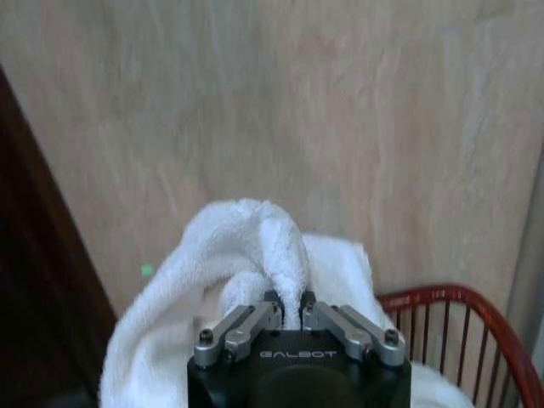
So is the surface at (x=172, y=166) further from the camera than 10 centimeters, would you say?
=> yes
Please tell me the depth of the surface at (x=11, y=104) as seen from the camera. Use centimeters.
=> 27.2 centimeters
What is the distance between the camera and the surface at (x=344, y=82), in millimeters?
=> 276 millimeters
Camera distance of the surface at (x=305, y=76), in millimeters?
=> 273 millimeters
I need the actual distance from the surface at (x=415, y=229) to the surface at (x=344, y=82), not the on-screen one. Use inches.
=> 6.4 inches
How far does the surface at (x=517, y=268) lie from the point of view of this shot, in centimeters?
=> 35.9 centimeters
